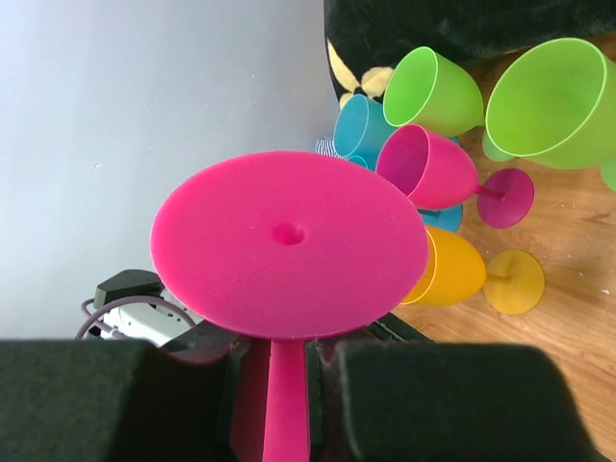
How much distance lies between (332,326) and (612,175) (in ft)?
1.32

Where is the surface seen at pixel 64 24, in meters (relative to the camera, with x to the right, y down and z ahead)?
(-0.436, -0.369, 0.669)

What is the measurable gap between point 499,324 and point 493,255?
3.25 inches

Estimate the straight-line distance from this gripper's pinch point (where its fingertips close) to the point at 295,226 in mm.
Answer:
49

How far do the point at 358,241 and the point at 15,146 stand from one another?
807mm

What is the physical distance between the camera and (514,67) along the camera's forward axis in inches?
11.24

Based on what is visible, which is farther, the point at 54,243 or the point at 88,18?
the point at 54,243

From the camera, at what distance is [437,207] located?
15.61 inches

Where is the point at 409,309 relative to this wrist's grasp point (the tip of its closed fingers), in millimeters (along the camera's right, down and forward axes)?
(164, 103, 416)

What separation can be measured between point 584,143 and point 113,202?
0.77 m

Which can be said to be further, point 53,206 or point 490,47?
point 53,206

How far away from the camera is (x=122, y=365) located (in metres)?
0.03

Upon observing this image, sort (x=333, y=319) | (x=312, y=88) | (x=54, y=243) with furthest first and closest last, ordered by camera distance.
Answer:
(x=312, y=88) > (x=54, y=243) > (x=333, y=319)

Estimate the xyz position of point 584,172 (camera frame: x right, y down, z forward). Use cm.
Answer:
(28.7, -5.7, 38.0)

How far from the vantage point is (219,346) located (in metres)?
0.07

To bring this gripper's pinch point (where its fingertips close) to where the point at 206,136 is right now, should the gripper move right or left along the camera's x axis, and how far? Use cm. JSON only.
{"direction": "left", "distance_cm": 20.7}

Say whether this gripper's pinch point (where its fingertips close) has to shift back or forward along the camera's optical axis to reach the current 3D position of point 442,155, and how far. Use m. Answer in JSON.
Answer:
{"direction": "forward", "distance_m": 0.207}

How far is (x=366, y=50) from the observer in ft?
1.65

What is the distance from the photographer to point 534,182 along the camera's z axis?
426mm

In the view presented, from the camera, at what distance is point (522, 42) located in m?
0.34

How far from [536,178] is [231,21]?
0.67m

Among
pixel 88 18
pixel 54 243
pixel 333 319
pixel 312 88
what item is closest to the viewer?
pixel 333 319

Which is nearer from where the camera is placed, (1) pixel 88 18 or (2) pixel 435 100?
(2) pixel 435 100

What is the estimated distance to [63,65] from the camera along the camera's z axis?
681mm

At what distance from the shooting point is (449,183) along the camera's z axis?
36.9 cm

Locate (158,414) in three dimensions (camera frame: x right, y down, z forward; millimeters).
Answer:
(-15, 19, 39)
